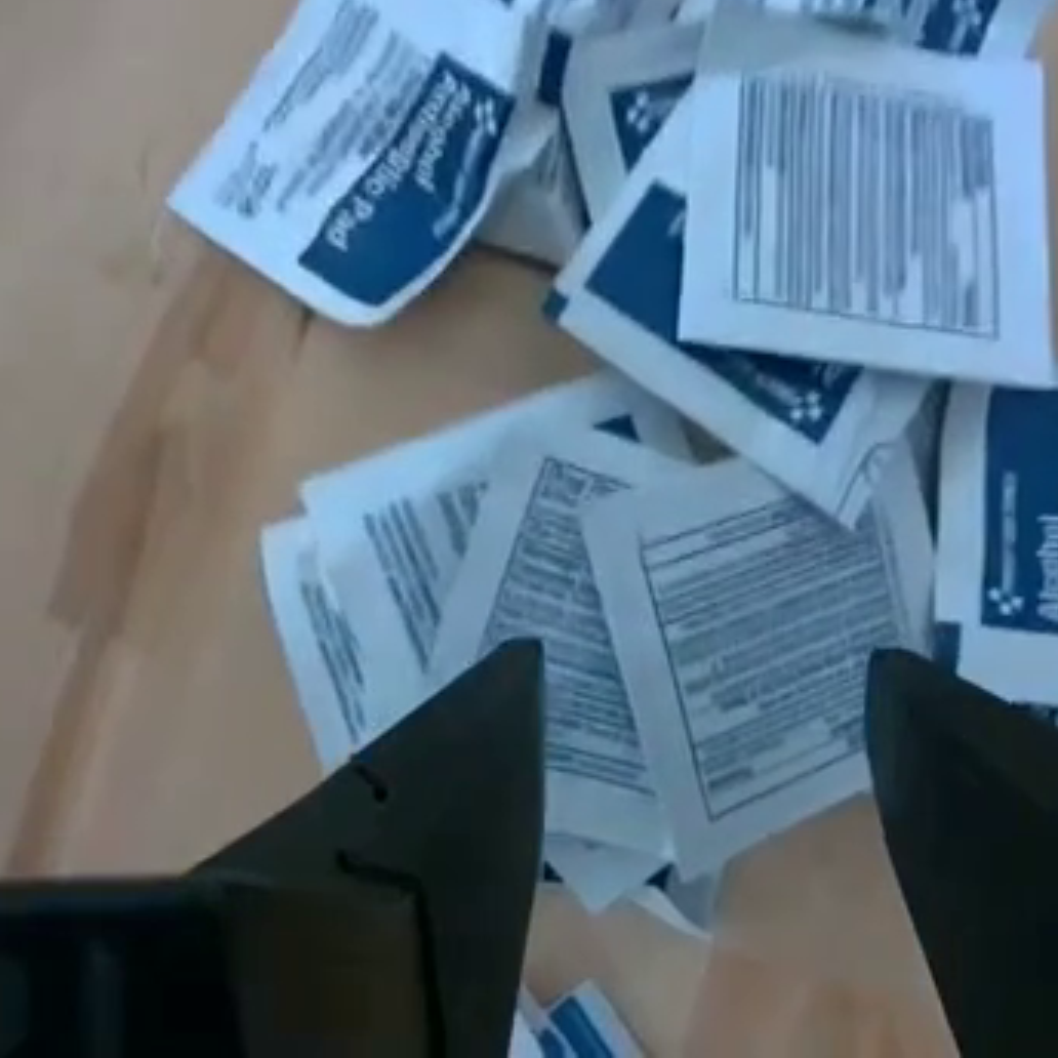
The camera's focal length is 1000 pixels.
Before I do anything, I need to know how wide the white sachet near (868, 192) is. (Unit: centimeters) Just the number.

5.1

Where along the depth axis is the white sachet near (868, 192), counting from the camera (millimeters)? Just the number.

137

